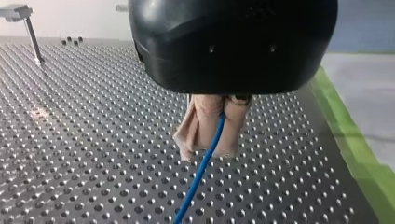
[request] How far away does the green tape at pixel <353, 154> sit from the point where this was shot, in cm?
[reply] 37.2cm
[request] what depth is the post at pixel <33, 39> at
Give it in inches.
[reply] 22.8in
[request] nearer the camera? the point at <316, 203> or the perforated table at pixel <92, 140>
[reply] The point at <316, 203>
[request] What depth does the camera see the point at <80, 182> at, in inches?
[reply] 12.4in
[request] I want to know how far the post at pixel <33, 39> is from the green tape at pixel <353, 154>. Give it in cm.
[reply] 61.7cm
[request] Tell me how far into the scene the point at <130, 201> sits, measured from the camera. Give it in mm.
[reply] 297mm
